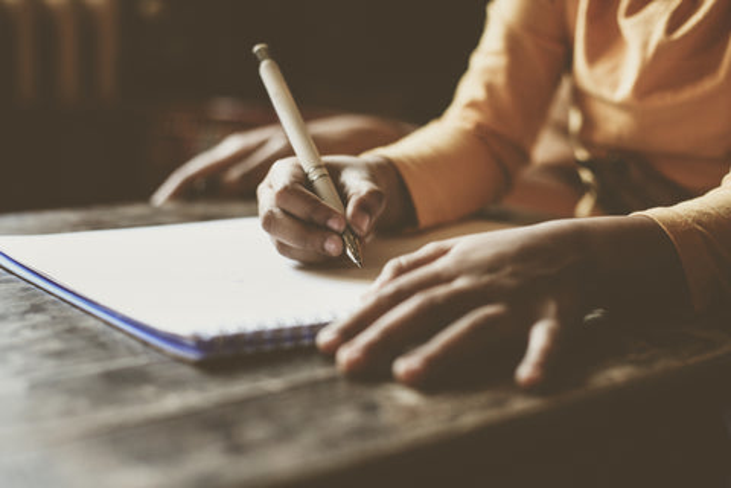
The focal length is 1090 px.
closer to camera: the pen near (x=302, y=142) or the surface at (x=194, y=188)?
A. the surface at (x=194, y=188)
B. the pen near (x=302, y=142)
B.
Guess how far the surface at (x=640, y=292) is from the lens.
A. 0.699m
B. 1.460m
C. 0.484m
D. 1.010m
C.
What distance is there between the pen near (x=302, y=142) and the surface at (x=194, y=188)?
A. 0.472m
B. 1.021m
C. 0.218m
C.
Is the distance from the camera to the surface at (x=430, y=227) greater than the distance to the surface at (x=402, y=336)?
A. No
B. Yes
B.
Find the distance between the surface at (x=640, y=292) and the surface at (x=430, y=227).
A. 0.188m
B. 0.068m
C. 0.113m
A.
